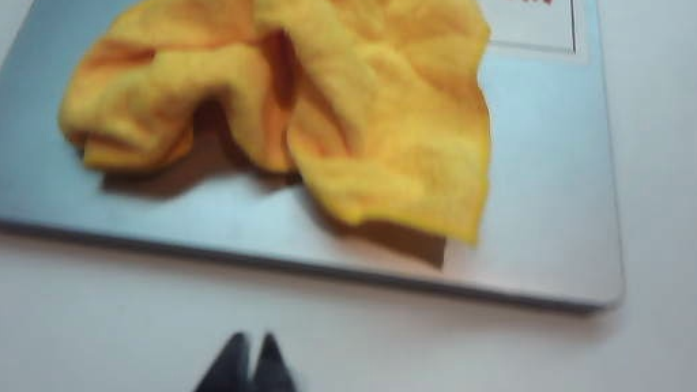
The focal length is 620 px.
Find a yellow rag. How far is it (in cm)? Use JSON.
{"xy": [336, 44], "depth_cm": 27.2}
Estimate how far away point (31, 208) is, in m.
0.296
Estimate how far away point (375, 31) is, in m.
0.310
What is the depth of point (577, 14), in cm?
35.3
